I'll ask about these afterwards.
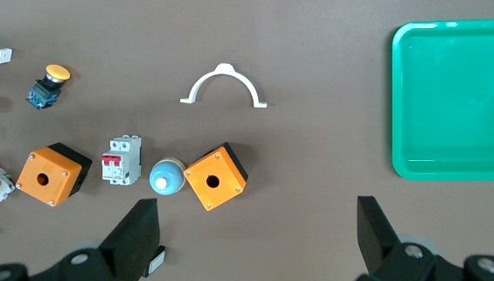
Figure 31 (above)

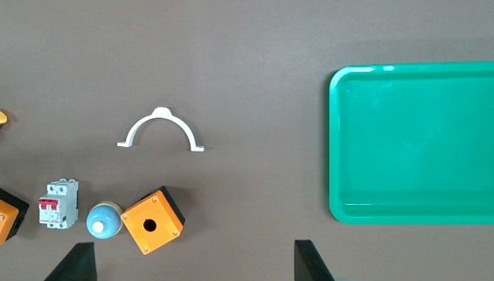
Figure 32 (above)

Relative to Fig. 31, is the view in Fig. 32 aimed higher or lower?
Higher.
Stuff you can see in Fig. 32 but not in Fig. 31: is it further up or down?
Up.
